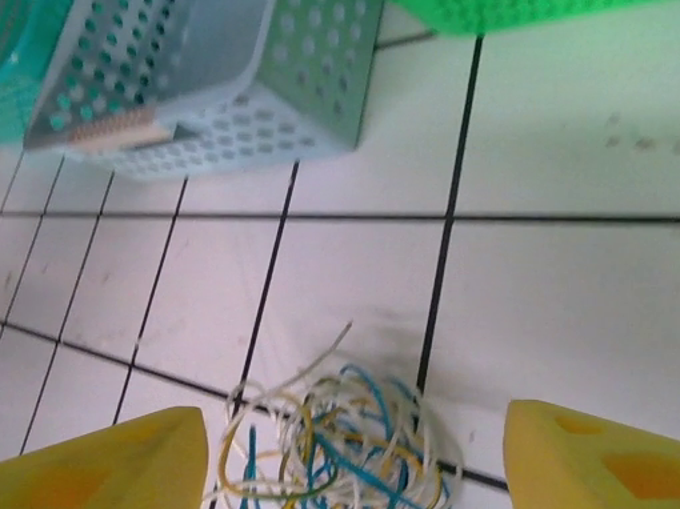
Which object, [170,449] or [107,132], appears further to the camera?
[107,132]

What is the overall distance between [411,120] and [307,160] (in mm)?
65

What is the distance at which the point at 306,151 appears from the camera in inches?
10.83

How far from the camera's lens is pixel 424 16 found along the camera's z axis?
23.1cm

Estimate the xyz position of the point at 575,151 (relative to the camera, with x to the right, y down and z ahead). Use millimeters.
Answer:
(93, -41, 206)

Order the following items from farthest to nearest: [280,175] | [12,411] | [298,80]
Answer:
[12,411] > [280,175] > [298,80]

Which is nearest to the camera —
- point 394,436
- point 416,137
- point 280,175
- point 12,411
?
point 394,436

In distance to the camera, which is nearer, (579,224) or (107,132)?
(579,224)

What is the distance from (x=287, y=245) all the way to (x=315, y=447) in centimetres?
12.0

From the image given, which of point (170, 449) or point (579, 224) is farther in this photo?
point (579, 224)

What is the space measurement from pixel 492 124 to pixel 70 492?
0.690 feet

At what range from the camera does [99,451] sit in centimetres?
7.5

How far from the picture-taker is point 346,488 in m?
0.19

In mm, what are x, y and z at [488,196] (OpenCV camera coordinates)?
(63, -25, 223)

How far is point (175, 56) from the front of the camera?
0.40m

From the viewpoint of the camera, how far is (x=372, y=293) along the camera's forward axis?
24.3 centimetres

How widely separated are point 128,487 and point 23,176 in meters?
0.56

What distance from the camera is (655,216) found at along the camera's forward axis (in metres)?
0.18

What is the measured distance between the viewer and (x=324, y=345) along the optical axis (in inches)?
9.85

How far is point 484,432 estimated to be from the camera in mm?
197

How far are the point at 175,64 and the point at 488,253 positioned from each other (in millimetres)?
303

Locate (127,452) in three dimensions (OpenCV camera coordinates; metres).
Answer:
(-0.030, 0.028, 0.074)

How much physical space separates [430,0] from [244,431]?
0.709 feet
